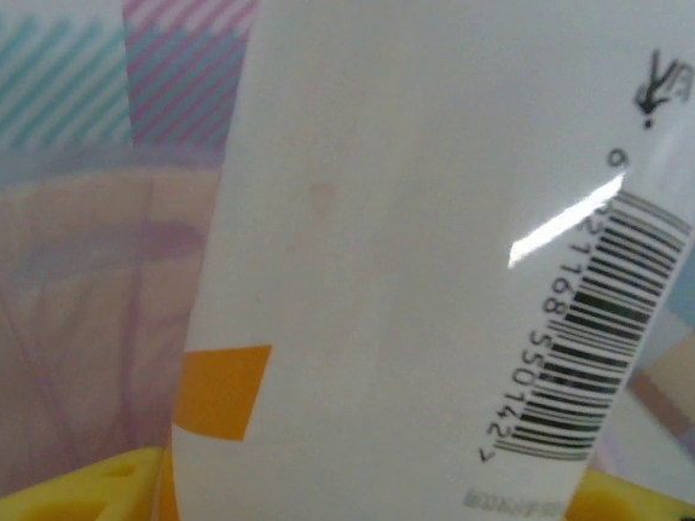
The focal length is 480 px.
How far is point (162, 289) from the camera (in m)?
0.252
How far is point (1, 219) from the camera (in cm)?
18.8
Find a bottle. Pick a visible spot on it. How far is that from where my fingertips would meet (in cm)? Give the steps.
Where the fingertips would meet: pixel (319, 471), depth ≈ 9.3 cm
Bottle: pixel (420, 278), depth ≈ 5.4 cm
Forward = object depth - fingertip depth = 5.4 - 9.3 = -3.9 cm
Right of the fingertips ≈ 1.1 cm
Down from the fingertips ≈ -3.7 cm
Total distance = √(forward² + right² + down²) = √((-3.9)² + 1.1² + (-3.7)²) = 5.5 cm
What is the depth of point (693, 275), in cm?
57.5
